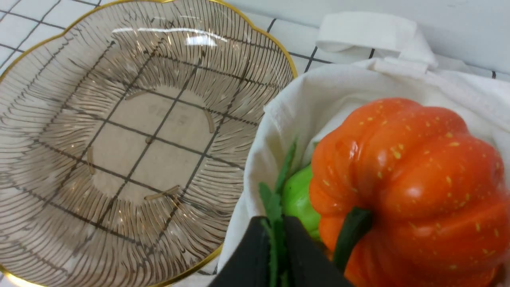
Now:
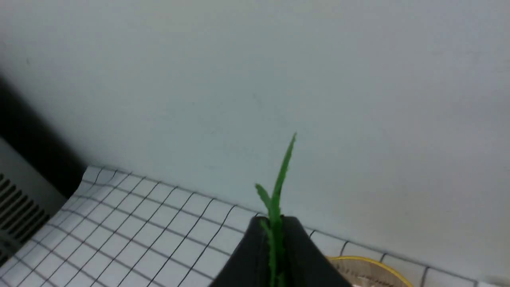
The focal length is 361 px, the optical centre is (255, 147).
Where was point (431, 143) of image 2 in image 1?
out of view
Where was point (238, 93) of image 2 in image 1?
out of view
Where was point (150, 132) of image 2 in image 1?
out of view
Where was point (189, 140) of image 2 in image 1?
out of view
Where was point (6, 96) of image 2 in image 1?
out of view
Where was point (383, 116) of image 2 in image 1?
out of view
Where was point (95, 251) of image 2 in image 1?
out of view
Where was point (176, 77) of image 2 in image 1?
out of view
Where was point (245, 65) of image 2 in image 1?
out of view
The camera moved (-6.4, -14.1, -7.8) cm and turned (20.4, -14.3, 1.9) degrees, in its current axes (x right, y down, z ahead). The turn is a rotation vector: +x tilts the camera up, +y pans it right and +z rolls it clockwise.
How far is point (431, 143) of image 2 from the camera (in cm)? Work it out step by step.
Match in image 1: out of view, so can't triangulate
Depth: about 31.2 cm
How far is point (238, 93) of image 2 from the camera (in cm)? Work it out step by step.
Match in image 1: out of view, so can't triangulate
Depth: about 38.9 cm
